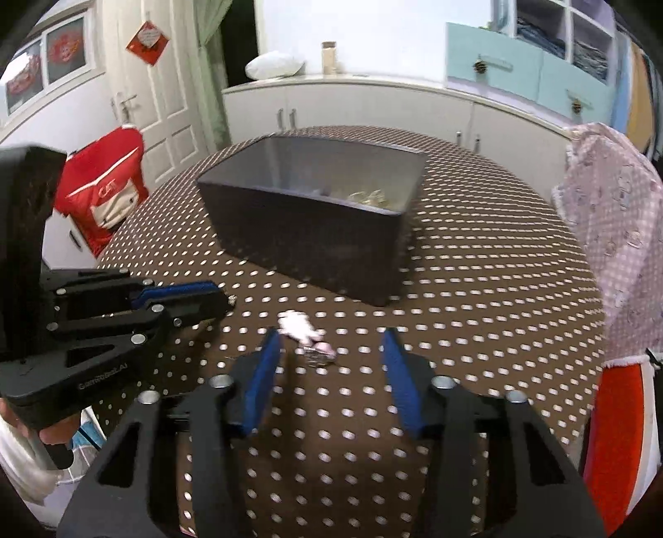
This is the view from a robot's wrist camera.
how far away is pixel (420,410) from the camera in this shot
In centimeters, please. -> 6.3 cm
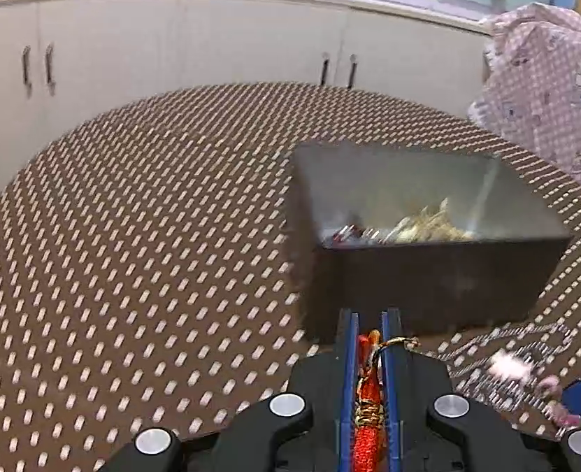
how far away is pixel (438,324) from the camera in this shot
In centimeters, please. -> 21.7 cm
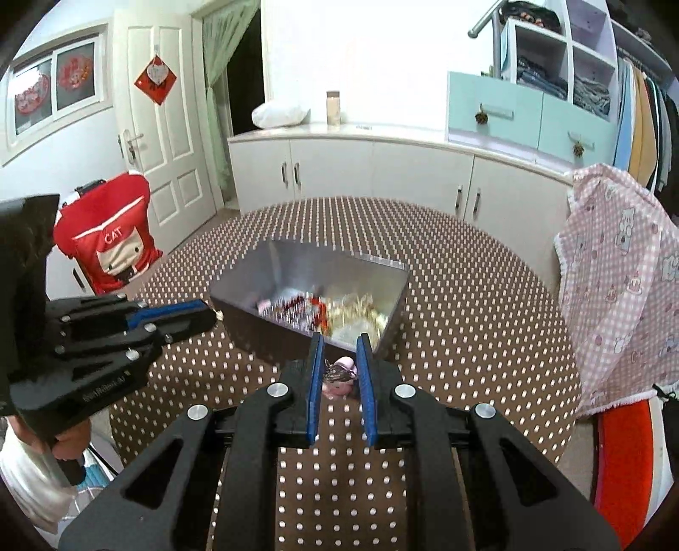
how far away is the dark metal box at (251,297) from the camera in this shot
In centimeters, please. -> 24.7 cm
